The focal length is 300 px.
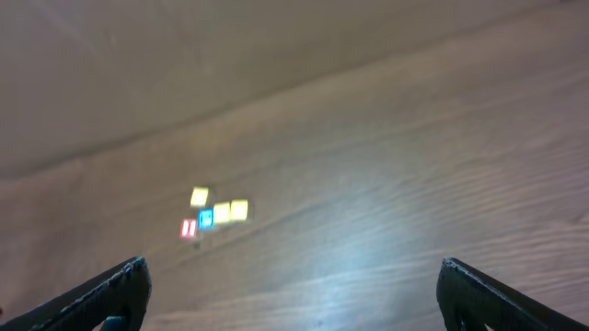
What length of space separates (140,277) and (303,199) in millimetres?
436

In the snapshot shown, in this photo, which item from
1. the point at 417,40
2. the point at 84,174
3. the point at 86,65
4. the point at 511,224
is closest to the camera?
the point at 511,224

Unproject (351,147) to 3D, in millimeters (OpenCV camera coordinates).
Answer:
(106, -30, 537)

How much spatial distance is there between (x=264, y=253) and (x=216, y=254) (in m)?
0.088

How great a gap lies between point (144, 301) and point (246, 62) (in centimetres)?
50.0

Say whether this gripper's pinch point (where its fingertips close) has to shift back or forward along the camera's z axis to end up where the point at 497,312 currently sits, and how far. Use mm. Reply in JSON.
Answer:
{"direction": "back", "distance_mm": 27}

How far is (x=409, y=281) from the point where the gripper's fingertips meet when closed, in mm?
404

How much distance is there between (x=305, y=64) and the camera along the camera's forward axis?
57.0cm

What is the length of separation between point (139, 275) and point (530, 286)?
0.497m

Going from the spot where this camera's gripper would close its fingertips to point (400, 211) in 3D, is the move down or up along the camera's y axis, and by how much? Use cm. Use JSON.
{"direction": "down", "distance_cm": 4.0}

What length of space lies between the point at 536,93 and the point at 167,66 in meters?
0.624

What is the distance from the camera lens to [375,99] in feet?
1.846

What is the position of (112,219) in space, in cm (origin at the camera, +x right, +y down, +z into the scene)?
(-36.4, 11.2, 60.2)

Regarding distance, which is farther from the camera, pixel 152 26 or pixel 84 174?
pixel 84 174

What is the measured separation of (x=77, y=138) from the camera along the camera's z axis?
642mm

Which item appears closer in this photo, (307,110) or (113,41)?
(113,41)

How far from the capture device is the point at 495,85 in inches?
20.32

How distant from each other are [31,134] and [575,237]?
3.146 feet

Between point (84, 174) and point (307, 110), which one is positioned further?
point (84, 174)

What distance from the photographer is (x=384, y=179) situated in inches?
19.69

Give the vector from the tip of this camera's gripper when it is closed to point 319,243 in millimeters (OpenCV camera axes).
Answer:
(46, 94, 391)

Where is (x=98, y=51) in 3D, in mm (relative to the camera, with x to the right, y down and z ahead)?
(-301, -174, 458)

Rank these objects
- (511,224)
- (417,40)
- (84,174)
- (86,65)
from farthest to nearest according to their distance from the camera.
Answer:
(84,174), (417,40), (86,65), (511,224)

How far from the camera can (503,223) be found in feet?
1.419

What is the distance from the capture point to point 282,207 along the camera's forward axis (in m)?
0.525

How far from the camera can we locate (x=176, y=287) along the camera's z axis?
20.24 inches

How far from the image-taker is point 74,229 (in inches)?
24.21
